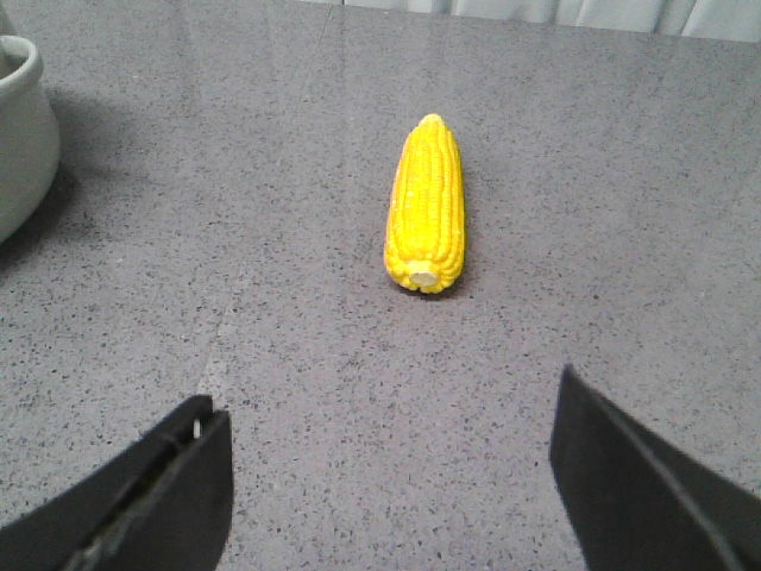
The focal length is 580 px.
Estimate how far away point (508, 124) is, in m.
0.530
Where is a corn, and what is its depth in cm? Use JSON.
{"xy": [426, 206], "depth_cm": 37.6}
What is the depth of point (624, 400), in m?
0.338
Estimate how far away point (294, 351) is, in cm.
34.8
